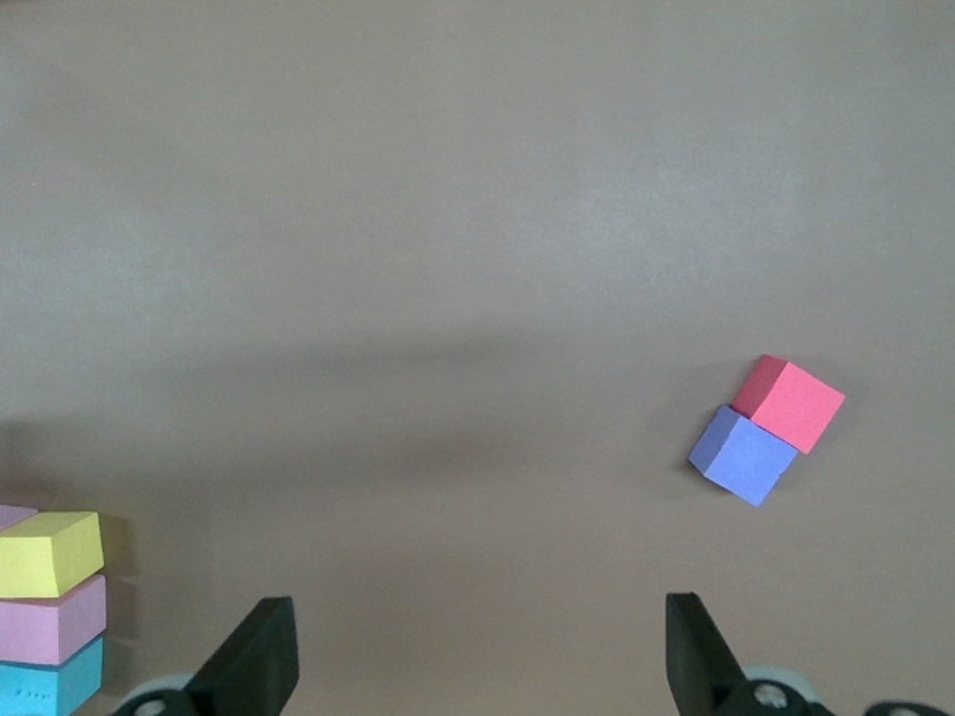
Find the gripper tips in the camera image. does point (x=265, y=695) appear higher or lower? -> In the camera image, point (x=265, y=695) appears lower than the gripper tips.
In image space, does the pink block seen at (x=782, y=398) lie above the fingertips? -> Yes.
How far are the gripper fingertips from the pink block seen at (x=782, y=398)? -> Close to 437 mm.
